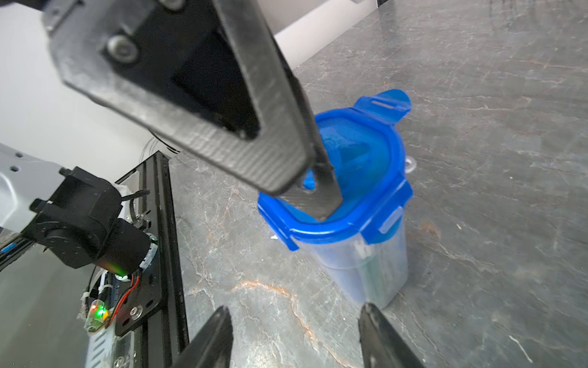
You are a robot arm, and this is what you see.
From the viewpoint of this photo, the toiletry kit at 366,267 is 15.9 cm away.
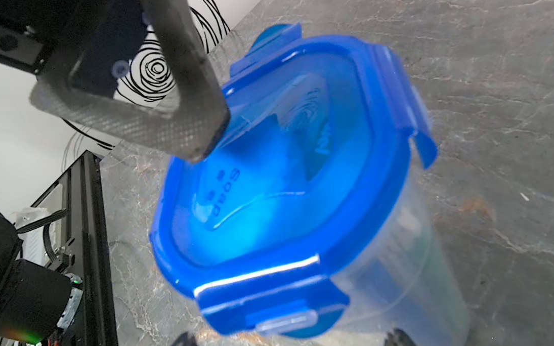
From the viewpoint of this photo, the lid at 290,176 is 8.7 cm away.
